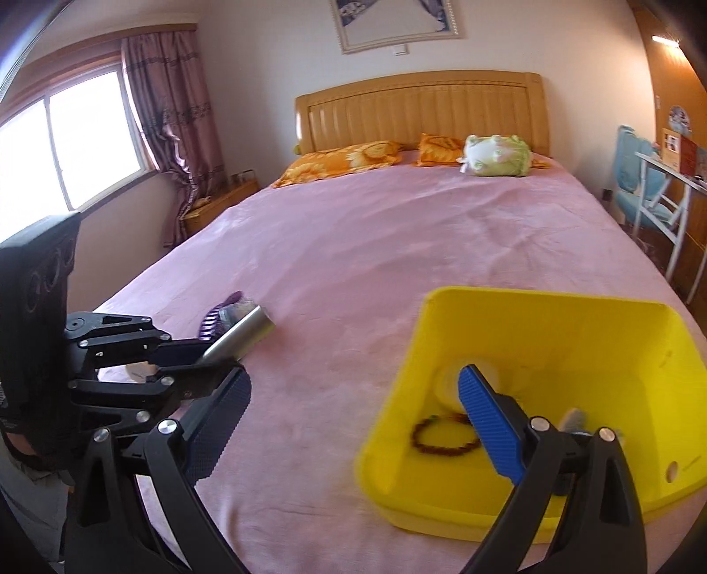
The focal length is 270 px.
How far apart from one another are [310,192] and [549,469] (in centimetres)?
130.3

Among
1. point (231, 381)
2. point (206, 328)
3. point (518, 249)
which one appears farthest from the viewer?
point (518, 249)

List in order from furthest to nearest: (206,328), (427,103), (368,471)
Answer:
(427,103)
(206,328)
(368,471)

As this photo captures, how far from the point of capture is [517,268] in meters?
0.46

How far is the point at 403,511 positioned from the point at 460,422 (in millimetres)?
172

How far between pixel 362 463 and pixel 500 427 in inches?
3.98

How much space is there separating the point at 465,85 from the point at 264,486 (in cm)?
195.6

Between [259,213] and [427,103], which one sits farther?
[427,103]

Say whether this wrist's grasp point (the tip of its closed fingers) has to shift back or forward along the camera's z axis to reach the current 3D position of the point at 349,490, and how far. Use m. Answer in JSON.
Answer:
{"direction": "forward", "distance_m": 0.083}

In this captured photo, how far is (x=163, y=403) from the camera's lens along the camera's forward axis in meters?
0.10

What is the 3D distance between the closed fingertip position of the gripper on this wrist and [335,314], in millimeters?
311

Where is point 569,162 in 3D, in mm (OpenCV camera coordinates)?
(1441, -892, 1242)

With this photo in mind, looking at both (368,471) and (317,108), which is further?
(317,108)

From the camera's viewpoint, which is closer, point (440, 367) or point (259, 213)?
point (440, 367)

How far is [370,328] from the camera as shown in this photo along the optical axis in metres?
0.40

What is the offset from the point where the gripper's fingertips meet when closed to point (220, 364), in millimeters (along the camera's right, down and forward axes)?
(-80, 4, 10)

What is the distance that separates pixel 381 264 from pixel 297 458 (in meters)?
0.39

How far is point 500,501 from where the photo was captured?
170mm

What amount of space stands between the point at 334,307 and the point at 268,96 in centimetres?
222.0

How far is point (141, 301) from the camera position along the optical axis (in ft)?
2.15

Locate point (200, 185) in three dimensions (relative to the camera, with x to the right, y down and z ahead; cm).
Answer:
(-137.0, -95.8, 195.1)

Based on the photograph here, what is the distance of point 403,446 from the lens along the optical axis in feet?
0.77

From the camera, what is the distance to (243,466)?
236 millimetres

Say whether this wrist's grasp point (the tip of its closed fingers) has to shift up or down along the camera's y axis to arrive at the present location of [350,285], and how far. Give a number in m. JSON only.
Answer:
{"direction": "up", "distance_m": 0.053}

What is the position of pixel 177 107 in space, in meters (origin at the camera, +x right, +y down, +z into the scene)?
(-1.542, -1.606, 1.523)

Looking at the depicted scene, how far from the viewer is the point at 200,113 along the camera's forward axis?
1766 mm

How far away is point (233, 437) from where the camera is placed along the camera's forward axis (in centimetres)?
26.8
